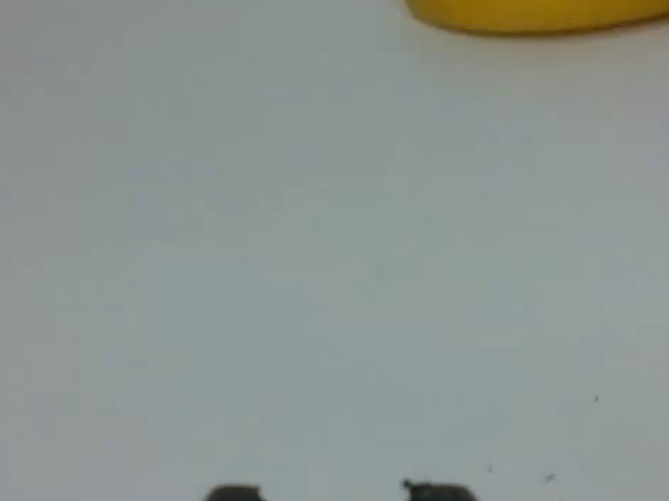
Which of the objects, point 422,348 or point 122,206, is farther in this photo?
point 122,206

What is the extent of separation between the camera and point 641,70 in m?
0.498

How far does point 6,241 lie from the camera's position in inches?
17.58

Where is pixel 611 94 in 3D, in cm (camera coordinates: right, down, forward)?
(10.5, -5.9, 48.8)

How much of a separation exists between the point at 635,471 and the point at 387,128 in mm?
180

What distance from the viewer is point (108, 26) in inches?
21.73

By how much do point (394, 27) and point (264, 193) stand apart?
120mm

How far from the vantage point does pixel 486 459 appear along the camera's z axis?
1.173 ft

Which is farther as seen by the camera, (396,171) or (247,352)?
(396,171)

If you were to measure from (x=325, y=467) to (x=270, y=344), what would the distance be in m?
0.053

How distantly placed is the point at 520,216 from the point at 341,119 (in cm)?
8.8

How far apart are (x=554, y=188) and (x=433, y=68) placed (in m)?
0.089

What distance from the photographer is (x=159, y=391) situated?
38.7cm

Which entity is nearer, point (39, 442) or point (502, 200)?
point (39, 442)

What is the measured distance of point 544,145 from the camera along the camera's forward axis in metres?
0.466

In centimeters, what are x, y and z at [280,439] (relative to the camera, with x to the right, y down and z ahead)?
(-1.6, 5.5, 36.8)

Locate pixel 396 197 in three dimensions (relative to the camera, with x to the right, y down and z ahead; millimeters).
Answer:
(22, -18, 449)

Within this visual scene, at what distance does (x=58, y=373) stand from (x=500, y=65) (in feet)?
0.719

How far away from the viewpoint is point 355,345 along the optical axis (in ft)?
1.298

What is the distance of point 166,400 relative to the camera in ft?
1.257

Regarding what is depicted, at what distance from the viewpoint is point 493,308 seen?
403mm
